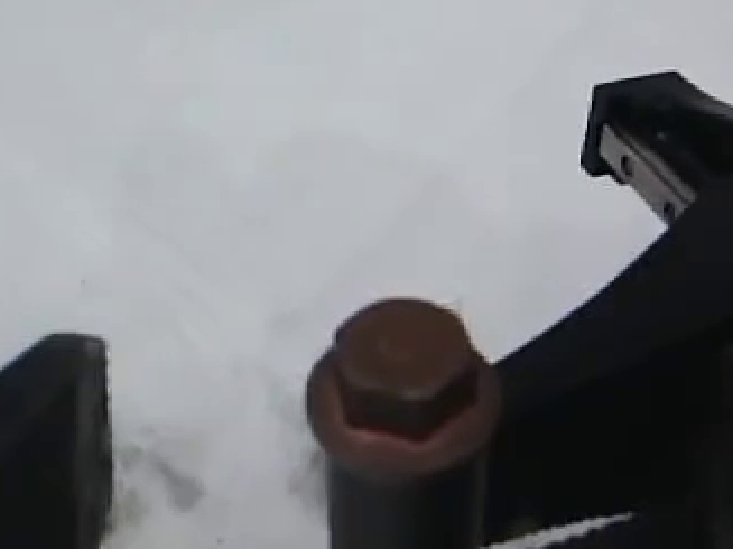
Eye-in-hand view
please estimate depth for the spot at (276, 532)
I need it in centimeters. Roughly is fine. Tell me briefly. The spot at (276, 532) has a depth from the camera of 37 centimeters.
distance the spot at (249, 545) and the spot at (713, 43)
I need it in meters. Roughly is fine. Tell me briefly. distance from the spot at (249, 545) to the spot at (713, 43) is roughly 0.43 meters
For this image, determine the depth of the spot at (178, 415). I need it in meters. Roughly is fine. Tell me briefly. The spot at (178, 415) sits 0.39 meters from the camera.
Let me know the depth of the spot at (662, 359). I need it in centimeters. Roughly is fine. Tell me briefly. The estimated depth of the spot at (662, 359) from the camera is 14 centimeters.
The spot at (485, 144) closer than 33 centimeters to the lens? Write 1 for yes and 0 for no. 0
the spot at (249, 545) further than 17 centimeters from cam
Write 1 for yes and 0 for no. 1
